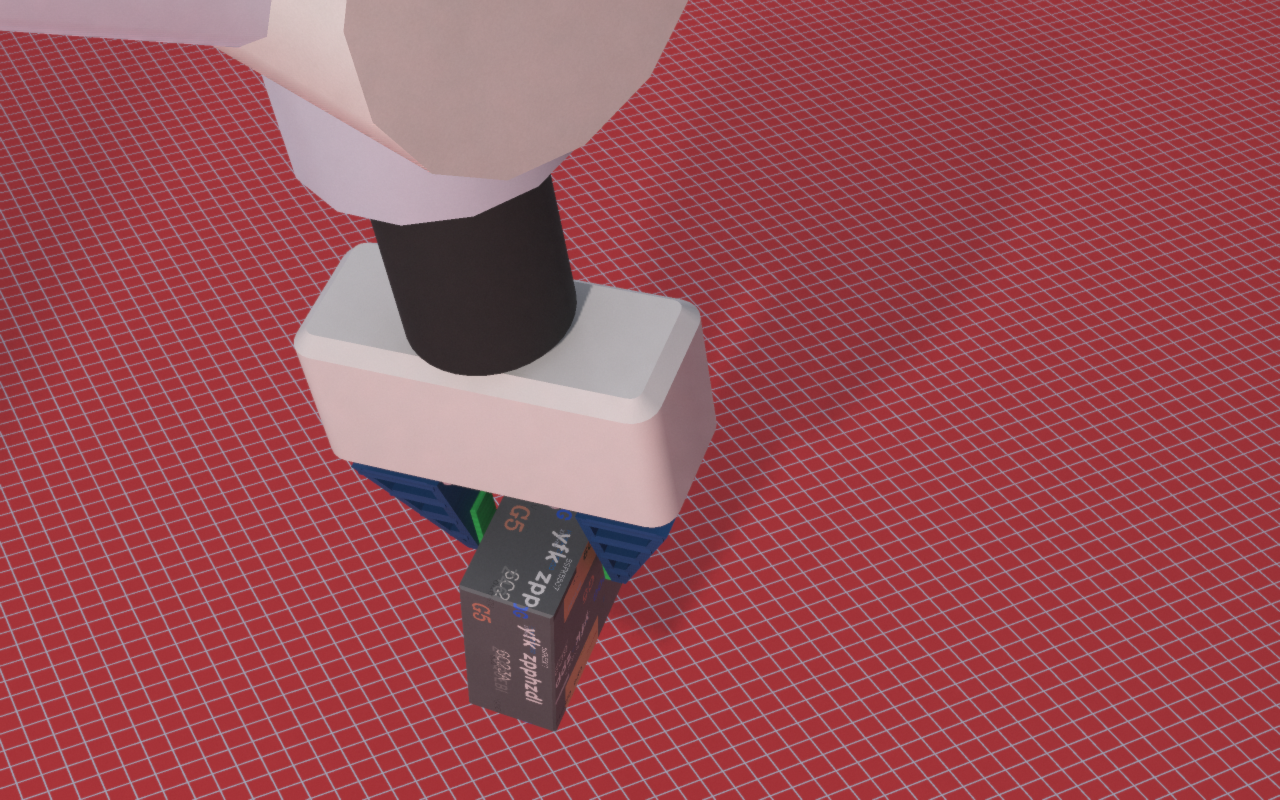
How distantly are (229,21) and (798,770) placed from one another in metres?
0.40

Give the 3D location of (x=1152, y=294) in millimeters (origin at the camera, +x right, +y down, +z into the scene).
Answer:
(240, -49, 1009)

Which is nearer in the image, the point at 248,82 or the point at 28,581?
the point at 28,581

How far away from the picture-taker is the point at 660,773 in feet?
2.48

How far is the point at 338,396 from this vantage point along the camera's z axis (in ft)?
2.00

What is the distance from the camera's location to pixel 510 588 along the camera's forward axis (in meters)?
0.63

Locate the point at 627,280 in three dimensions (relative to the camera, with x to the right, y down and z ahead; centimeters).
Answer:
(-0.6, -5.6, 101.8)

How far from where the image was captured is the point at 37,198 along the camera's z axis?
3.537ft

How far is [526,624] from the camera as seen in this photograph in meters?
0.64

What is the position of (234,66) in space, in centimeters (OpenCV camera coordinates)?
(-22.5, -18.5, 119.5)

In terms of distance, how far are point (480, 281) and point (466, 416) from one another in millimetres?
56

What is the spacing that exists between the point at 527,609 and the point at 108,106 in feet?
2.05

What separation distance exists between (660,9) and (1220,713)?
0.41 m

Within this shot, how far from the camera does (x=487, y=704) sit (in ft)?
2.24

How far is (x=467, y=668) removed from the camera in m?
0.67

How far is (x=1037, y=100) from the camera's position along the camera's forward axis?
116.5 centimetres

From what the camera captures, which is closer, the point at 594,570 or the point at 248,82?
the point at 594,570

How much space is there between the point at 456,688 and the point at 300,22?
39.9cm

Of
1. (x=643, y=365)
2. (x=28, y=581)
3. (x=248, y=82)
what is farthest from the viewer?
(x=248, y=82)

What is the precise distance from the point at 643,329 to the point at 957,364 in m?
0.40

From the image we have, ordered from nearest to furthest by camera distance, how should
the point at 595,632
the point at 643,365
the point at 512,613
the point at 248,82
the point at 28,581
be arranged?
the point at 643,365, the point at 512,613, the point at 595,632, the point at 28,581, the point at 248,82

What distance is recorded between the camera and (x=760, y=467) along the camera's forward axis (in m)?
0.90
